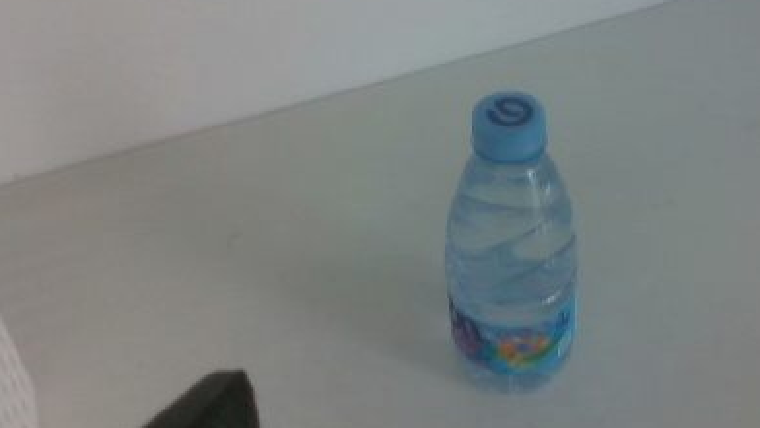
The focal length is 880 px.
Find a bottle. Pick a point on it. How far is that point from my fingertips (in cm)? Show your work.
Where the fingertips would meet: at (537, 425), depth ≈ 11.9 cm
Bottle: at (516, 244), depth ≈ 40.3 cm
Ahead = object depth − fingertip depth = 40.3 − 11.9 = 28.4 cm
Right of the fingertips ≈ 0.0 cm
Down from the fingertips ≈ -0.9 cm
Straight-line distance = √(ahead² + right² + down²) = √(28.4² + 0.0² + (-0.9)²) = 28.4 cm
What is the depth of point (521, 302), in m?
0.424
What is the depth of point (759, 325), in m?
0.497
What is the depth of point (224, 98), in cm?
63.8
